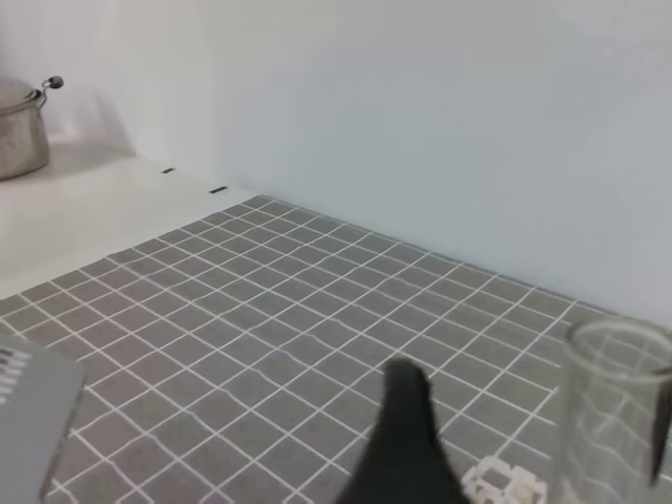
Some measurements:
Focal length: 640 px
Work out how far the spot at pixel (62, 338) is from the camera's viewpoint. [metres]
By my estimate, the spot at pixel (62, 338) is 0.676 m from the camera.
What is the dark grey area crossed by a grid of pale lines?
It is a surface covered in dark grey square tiles.
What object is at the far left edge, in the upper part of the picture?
A metal pot
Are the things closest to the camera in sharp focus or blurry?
The things closest to the camera are blurry.
